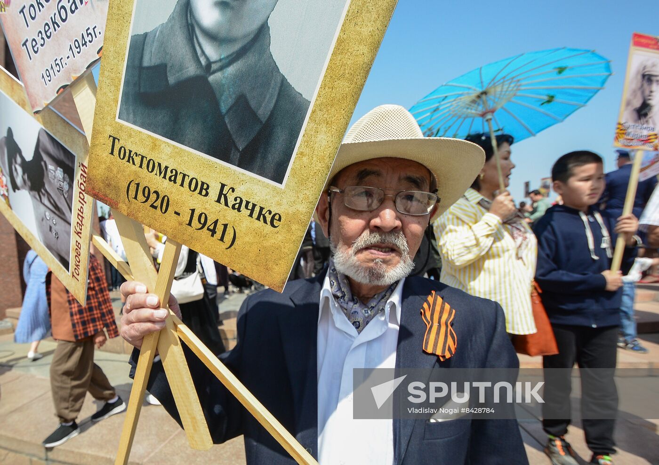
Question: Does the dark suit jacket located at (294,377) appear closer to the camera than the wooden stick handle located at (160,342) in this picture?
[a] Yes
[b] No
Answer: [b] No

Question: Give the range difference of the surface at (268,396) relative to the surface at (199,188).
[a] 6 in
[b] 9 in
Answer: [b] 9 in

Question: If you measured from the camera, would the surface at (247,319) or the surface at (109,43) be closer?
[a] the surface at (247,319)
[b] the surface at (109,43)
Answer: [b] the surface at (109,43)

